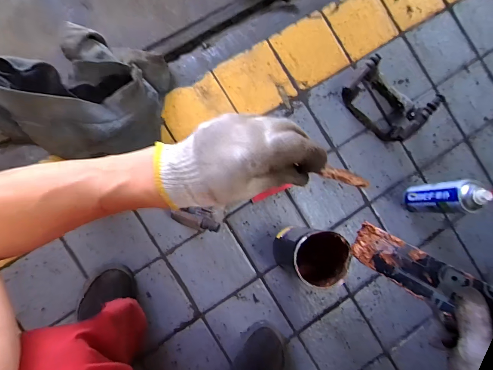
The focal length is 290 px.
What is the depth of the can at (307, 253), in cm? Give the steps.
Edges: (273, 256), (352, 256)
True size ≈ 15.6 cm
Apparent size = 352 - 273 = 79 px
Depth = focal length * true size / apparent size = 290 * 15.6 / 79 = 57.3 cm
